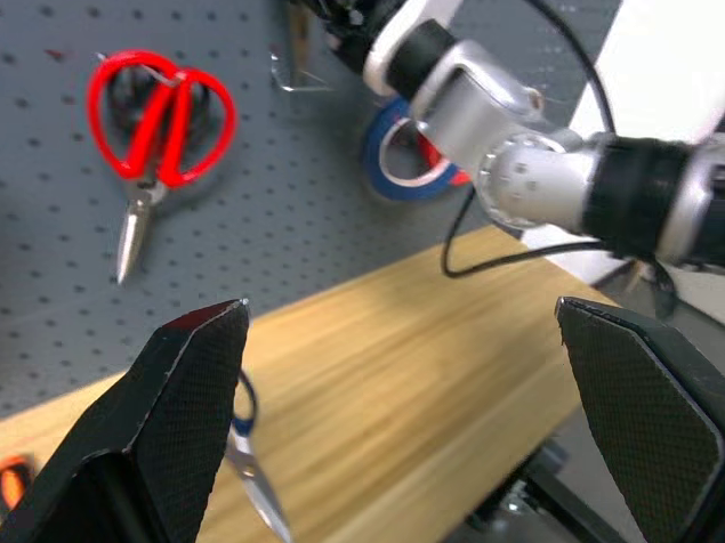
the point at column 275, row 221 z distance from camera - 43.8 cm
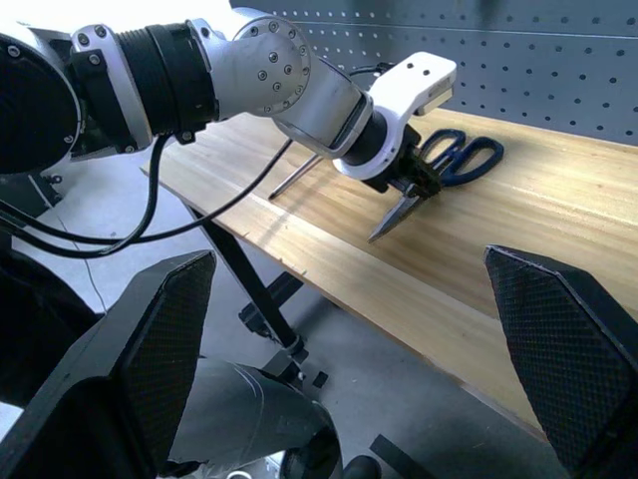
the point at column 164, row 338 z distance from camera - 7.1 cm
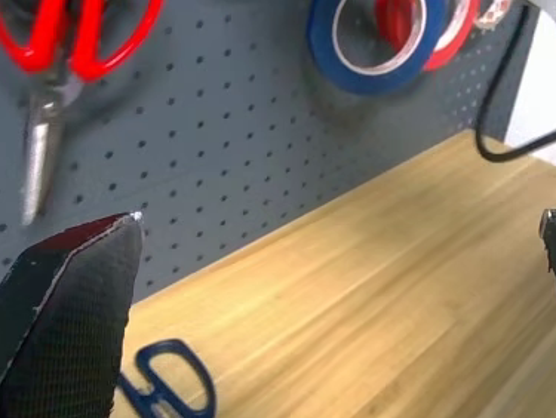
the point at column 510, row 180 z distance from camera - 64.6 cm
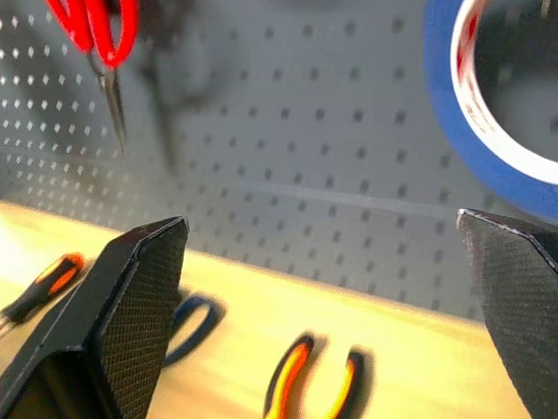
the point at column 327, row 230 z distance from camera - 30.4 cm
